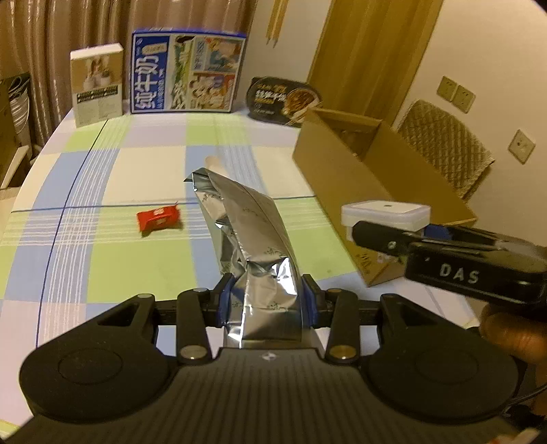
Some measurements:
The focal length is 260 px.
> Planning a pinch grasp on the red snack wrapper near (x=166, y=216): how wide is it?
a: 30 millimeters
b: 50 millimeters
a
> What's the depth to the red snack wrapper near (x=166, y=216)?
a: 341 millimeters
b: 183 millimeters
a
